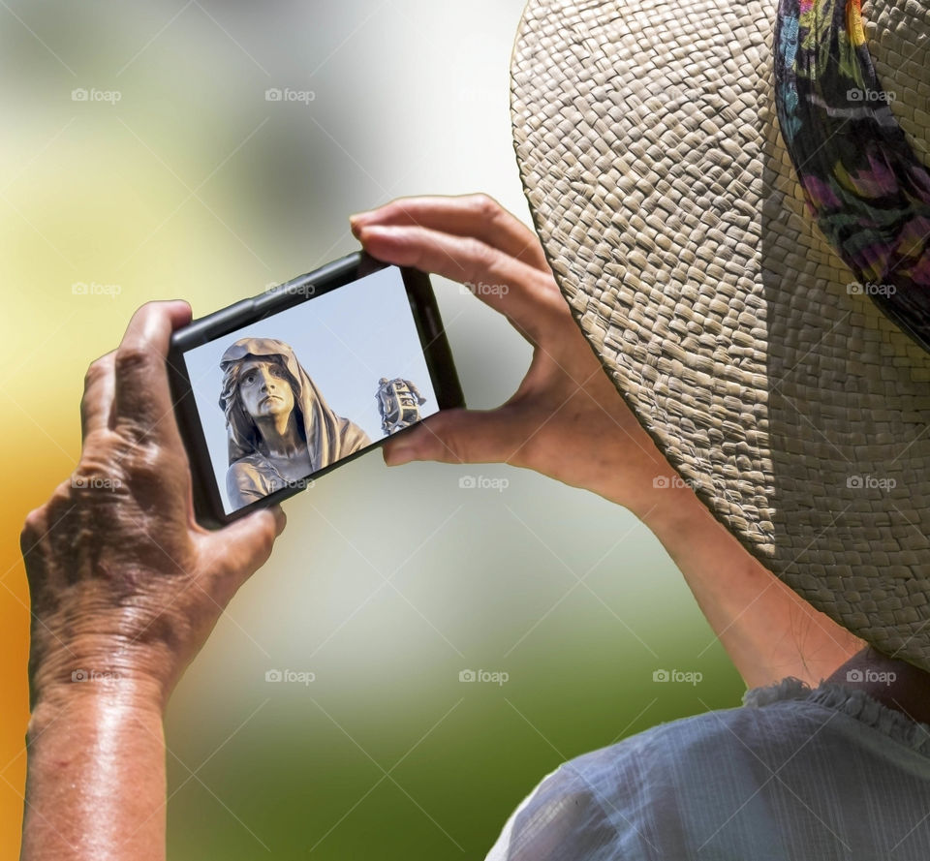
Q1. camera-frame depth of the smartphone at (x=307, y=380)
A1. The camera is 62.0 cm from the smartphone at (x=307, y=380).

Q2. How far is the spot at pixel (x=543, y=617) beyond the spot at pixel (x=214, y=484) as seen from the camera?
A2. Looks like 15.6 cm.

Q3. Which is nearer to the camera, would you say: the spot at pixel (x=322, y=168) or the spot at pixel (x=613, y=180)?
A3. The spot at pixel (x=613, y=180), it seems.

